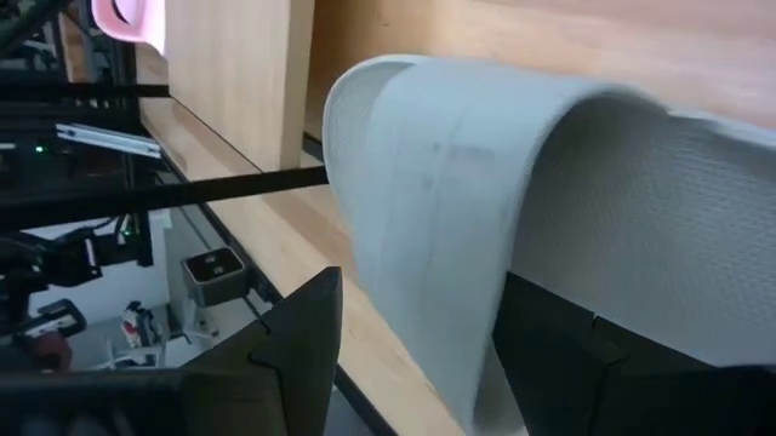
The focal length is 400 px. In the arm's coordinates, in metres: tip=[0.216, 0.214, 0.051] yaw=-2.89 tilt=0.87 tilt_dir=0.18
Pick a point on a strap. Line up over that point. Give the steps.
Strap: pixel (438, 182)
Going straight down, the gripper lands at: (423, 281)
Gap right in the image ≈ 0.004 m
Gap up in the image ≈ 0.029 m
Image right, in the arm's axes = (cos(yaw), sin(yaw)) = (cos(-2.89), sin(-2.89)) = (-0.969, -0.249)
Image up, in the arm's axes = (-sin(yaw), cos(yaw)) = (0.249, -0.969)
Move = gap right × image right + gap up × image up = 0.004 × (-0.969, -0.249) + 0.029 × (0.249, -0.969) = (0.003, -0.029) m
New position = tip + move = (0.216, 0.214) + (0.003, -0.029) = (0.219, 0.185) m
Distance to move = √(0.003² + (-0.029)²) = 0.029 m
Lined up before moving (within 0.02 m)? 0.029 ≥ 0.02, so no
